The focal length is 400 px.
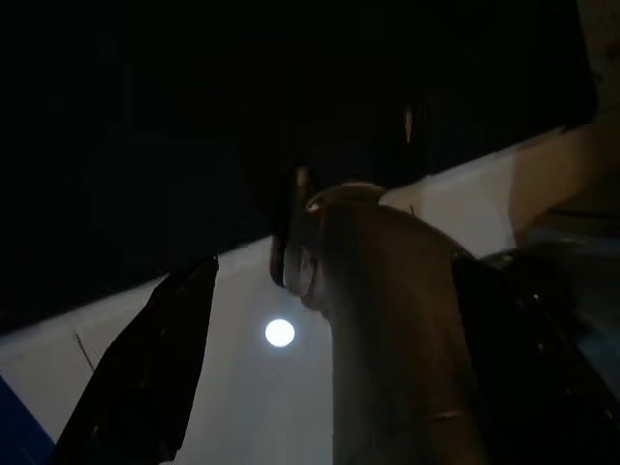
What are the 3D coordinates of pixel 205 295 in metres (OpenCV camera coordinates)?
(-0.028, 0.017, 0.101)

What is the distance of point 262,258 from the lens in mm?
599

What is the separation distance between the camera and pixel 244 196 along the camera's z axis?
567 mm

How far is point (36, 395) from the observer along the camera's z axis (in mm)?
549

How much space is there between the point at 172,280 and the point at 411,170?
0.583 meters

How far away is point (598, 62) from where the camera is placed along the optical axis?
721 millimetres

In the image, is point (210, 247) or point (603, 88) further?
point (603, 88)

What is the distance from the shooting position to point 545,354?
7.3 centimetres

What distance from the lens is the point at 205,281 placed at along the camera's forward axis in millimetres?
102

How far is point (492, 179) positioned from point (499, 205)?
50 millimetres

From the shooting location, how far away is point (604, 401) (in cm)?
6.6

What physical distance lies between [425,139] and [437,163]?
0.149 feet

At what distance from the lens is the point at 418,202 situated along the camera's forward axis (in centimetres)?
64.7

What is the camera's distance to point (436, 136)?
2.073 feet

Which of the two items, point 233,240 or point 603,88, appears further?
point 603,88

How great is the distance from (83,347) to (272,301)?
0.901 ft

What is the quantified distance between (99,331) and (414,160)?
53.5 cm

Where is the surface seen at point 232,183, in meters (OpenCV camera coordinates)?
(-0.114, -0.068, 0.559)

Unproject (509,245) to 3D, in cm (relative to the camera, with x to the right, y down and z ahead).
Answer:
(35.9, 2.6, 72.1)

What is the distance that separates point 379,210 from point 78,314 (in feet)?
1.640
